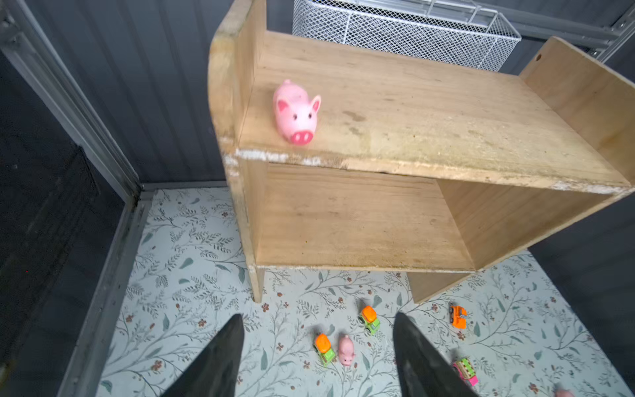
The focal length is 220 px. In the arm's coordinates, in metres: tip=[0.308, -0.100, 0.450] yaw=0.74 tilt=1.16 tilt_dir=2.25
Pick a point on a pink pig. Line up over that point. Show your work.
Pink pig: pixel (296, 112)
Spot straight below the gripper: (284, 380)
Gap right in the image ≈ -0.017 m, ignoring height (the point only appears right of the landing spot because of the viewpoint)
Gap up in the image ≈ 0.120 m
Image right, in the arm's axes = (cos(yaw), sin(yaw)) = (cos(0.74), sin(0.74)) = (0.738, 0.674)
Image up, in the arm's axes = (-sin(yaw), cos(yaw)) = (-0.674, 0.738)
Move = gap right × image right + gap up × image up = -0.017 × (0.738, 0.674) + 0.120 × (-0.674, 0.738) = (-0.093, 0.077) m
Goal = tip + move = (0.308, -0.100) + (-0.093, 0.077) = (0.215, -0.023) m
Length of the move = √((-0.093)² + 0.077²) = 0.121 m
Lined up already (within 0.02 m)? 0.121 ≥ 0.02, so no
